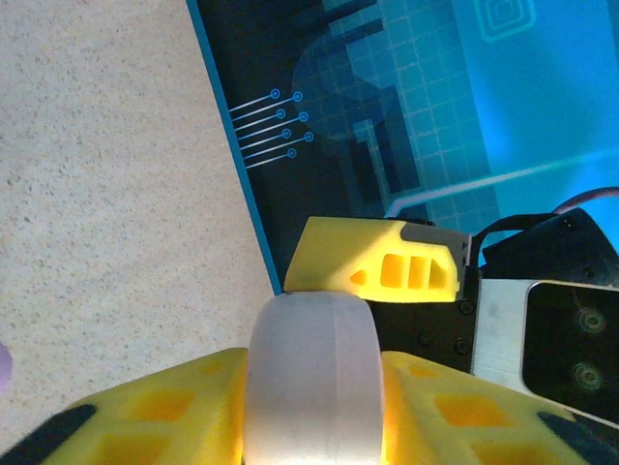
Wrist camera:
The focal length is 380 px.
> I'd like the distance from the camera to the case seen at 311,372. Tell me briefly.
2.8 inches or so.
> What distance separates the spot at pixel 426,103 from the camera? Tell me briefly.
It's about 24.0 inches away.
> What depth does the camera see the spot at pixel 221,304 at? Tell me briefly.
Depth: 20.6 inches.
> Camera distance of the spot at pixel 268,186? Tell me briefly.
It's about 27.9 inches away.
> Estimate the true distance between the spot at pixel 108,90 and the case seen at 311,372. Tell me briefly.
Estimated: 17.7 inches.
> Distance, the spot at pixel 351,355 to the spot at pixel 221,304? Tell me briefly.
Around 18.6 inches.
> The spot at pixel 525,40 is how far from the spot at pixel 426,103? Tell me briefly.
Somewhere around 6.4 inches.
